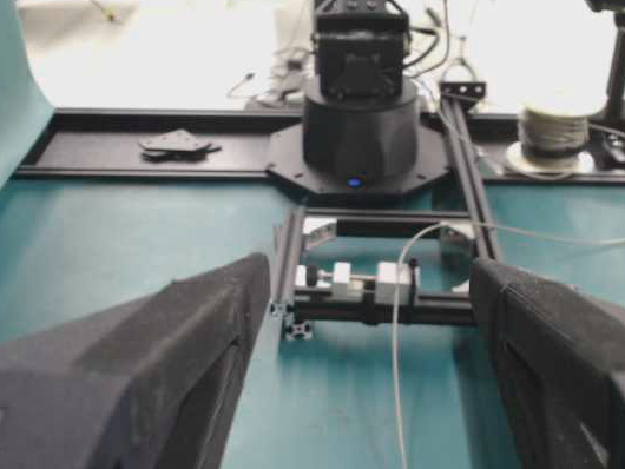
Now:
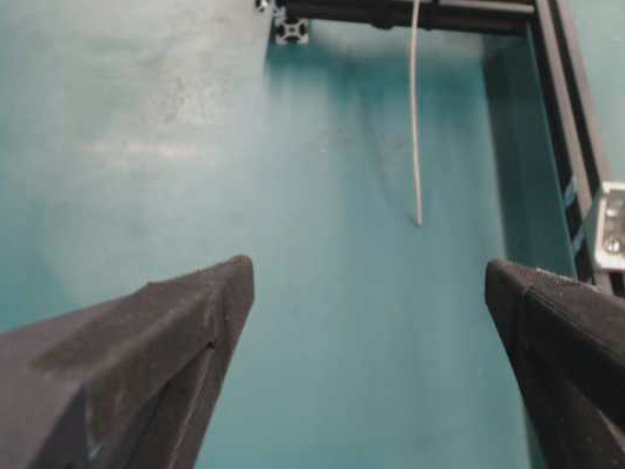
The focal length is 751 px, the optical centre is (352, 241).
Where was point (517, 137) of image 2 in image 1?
[483, 410]
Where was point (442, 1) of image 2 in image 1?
[416, 303]
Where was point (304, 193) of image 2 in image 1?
[311, 464]
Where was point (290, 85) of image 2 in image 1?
[298, 372]
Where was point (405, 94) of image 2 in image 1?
[389, 375]
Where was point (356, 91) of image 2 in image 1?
[351, 376]
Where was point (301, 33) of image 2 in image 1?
[306, 331]
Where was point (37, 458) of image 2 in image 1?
on the gripper
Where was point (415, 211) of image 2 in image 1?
out of view
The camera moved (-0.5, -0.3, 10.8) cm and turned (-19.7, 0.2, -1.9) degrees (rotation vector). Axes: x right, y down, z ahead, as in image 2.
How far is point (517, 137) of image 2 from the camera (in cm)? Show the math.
In image 1: (483, 410)
Lens distortion: small
With the camera's turn undone = (483, 410) rotated by (19.7, -0.2, 1.9) degrees = (477, 153)
Shift in x = 477 - 517 = -40 px
Pixels from centre = 477 - 352 = 125 px
Depth = (focal length * move right - pixels from centre * move ahead) / shift = (751 * (-0.5) - 125 * 10.8) / (-40) = (-375.5 - 1350) / (-40) = -1725.5 / (-40) = 43.1 cm
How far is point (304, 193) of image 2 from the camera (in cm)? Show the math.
In image 1: (311, 464)
Lens distortion: small
With the camera's turn undone = (311, 464) rotated by (19.7, -0.2, 1.9) degrees = (307, 198)
Shift in y = 198 - 193 = 5 px, too small to triangulate
Estimated depth ~ 39.1 cm
